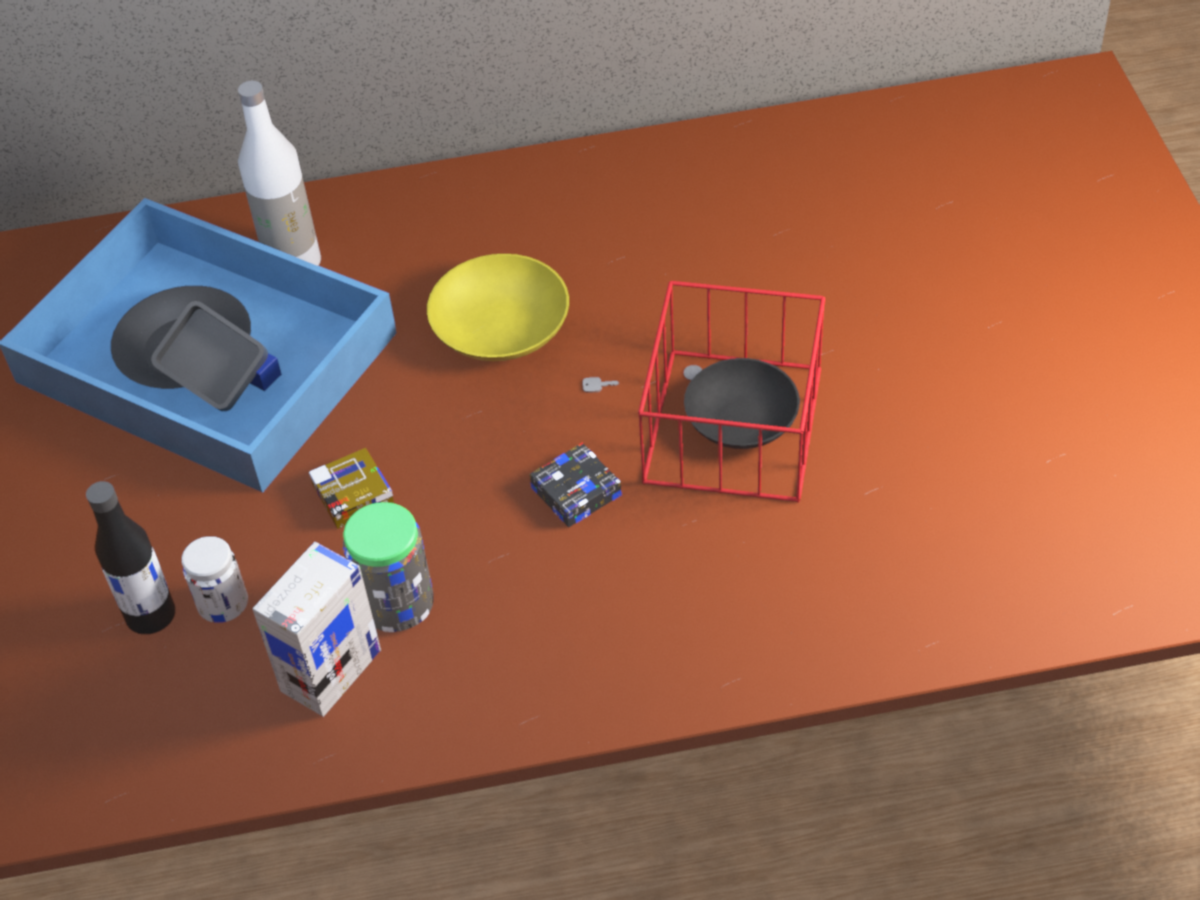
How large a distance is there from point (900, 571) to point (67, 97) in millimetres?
1295

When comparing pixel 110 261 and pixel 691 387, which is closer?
pixel 691 387

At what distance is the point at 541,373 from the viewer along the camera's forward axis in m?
2.43

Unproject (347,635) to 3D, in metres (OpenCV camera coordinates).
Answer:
(-0.279, 0.205, 2.089)

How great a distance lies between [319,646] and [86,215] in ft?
3.24

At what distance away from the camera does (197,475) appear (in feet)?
7.72

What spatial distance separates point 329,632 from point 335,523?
257mm

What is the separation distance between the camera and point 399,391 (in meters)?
2.42

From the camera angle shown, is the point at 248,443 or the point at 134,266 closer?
the point at 248,443

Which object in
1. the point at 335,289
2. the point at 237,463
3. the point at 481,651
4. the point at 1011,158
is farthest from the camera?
the point at 1011,158

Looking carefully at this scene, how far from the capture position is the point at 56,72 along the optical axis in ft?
8.33

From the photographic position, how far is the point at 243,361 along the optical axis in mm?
2413

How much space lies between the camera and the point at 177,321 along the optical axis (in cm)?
239.4

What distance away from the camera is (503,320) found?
2.49 metres

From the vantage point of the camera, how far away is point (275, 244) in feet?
8.24

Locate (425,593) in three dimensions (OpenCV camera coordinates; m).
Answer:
(-0.200, 0.164, 2.167)

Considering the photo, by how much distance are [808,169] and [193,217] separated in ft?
2.79

